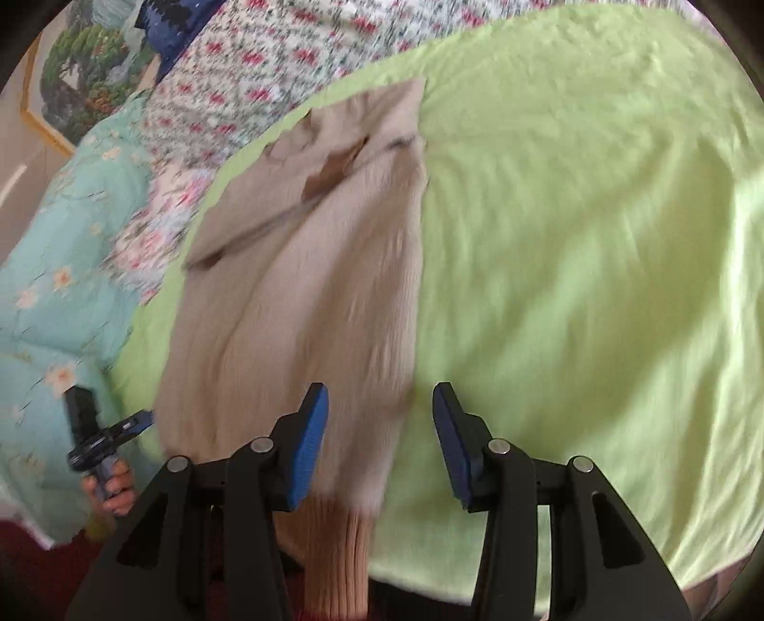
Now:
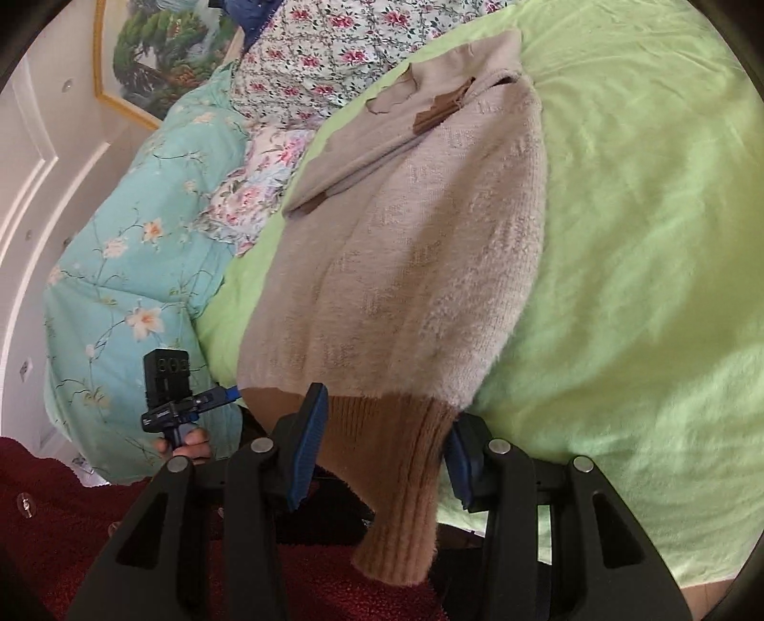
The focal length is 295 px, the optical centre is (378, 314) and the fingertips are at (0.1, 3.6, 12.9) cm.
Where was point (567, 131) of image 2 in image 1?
[447, 225]
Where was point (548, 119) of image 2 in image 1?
[431, 204]
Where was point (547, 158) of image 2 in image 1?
[422, 260]
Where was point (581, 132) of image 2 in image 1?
[459, 231]
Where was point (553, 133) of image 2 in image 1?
[433, 223]
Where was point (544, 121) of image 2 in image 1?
[425, 208]
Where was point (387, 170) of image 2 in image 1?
[277, 238]
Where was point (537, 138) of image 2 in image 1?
[414, 233]
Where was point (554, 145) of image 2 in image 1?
[430, 241]
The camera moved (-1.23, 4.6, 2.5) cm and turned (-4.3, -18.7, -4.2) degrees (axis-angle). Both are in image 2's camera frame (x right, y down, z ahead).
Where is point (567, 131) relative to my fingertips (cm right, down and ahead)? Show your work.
In image 1: (447, 225)
Lens distortion: too large to triangulate
Estimated depth ≈ 12.2 cm
Right of the camera ≈ 11.3 cm
Down from the camera ≈ -10.9 cm
From the fingertips = (right, down, depth) - fingertips = (11.3, -10.9, 12.2) - (0.1, 3.6, 12.9) = (11.2, -14.5, -0.7) cm
Is that point where the fingertips would close? no
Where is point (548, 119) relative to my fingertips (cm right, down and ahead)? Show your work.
In image 1: (431, 204)
Lens distortion: too large to triangulate
Estimated depth ≈ 14.1 cm
Right of the camera ≈ 11.6 cm
Down from the camera ≈ -13.2 cm
From the fingertips = (right, down, depth) - fingertips = (11.6, -13.2, 14.1) - (0.1, 3.6, 12.9) = (11.5, -16.8, 1.2) cm
Is that point where the fingertips would close? no
